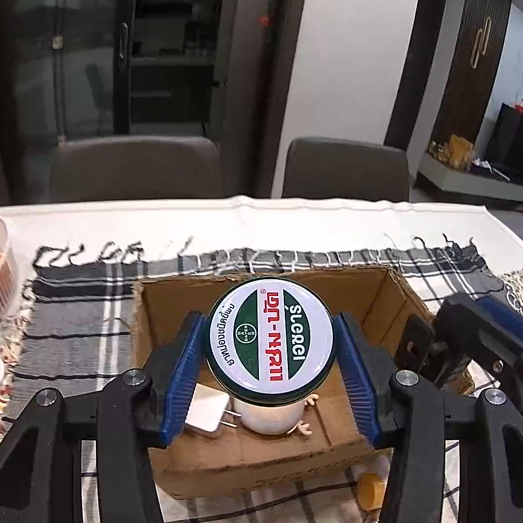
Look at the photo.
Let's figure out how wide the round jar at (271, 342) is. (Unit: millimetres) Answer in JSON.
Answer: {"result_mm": 45}
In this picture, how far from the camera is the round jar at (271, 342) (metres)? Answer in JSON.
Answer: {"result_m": 0.104}
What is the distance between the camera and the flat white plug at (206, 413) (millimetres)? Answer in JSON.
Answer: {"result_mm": 251}
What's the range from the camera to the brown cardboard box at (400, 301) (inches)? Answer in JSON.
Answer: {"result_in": 10.6}
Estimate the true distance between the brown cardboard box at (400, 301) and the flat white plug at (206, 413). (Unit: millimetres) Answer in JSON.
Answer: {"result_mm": 208}
